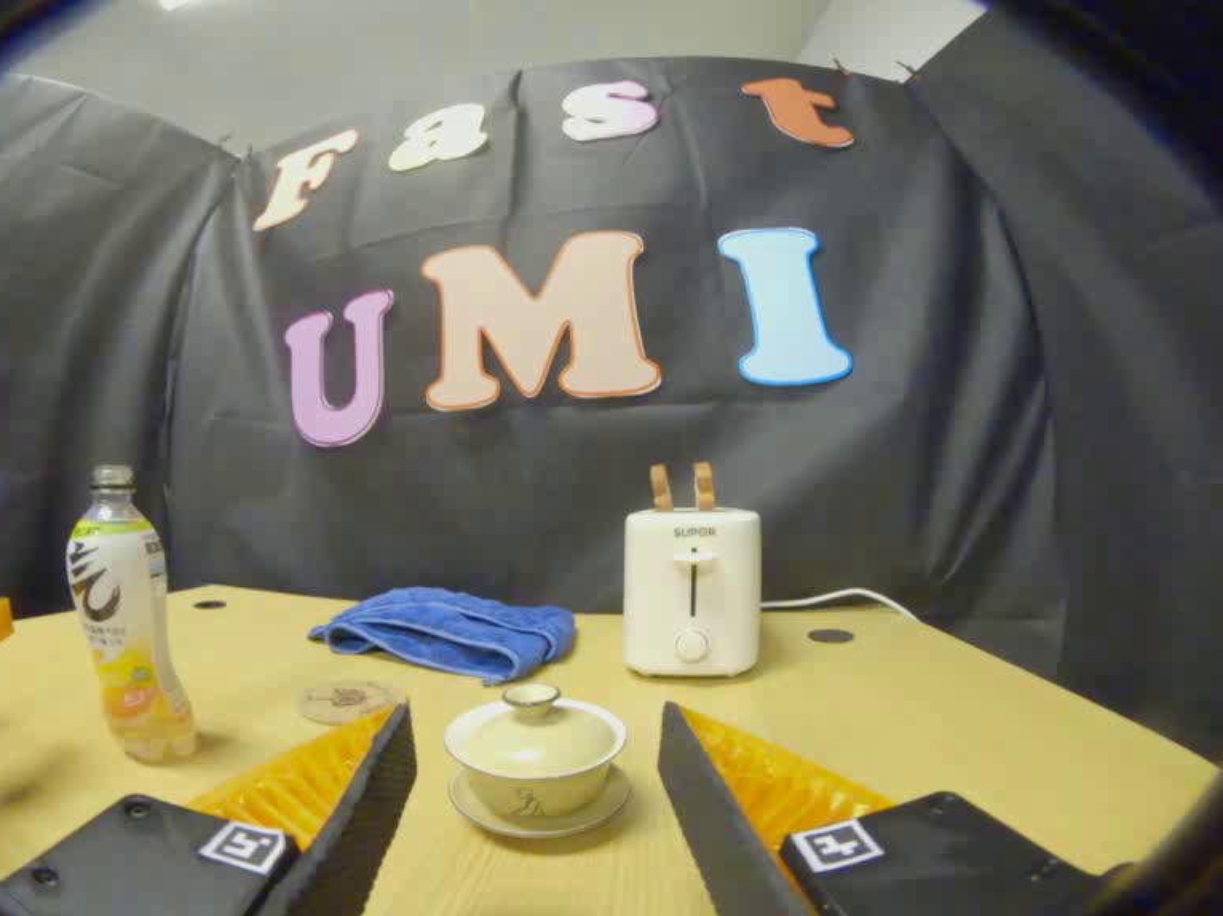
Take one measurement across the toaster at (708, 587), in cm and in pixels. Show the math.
Actual size ≈ 13.5 cm
Edges: (623, 587), (760, 587)
Size in pixels = 760 - 623 = 137 px
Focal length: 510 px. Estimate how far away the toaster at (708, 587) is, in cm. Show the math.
Distance from the camera = focal length × actual size / size in pixels = 510 × 13.5 / 137 = 50.3 cm
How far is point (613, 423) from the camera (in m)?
0.807
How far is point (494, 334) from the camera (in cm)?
85.5
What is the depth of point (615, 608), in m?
0.820
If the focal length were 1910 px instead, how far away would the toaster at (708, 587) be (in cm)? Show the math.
Distance from the camera = focal length × actual size / size in pixels = 1910 × 13.5 / 137 = 188.2 cm
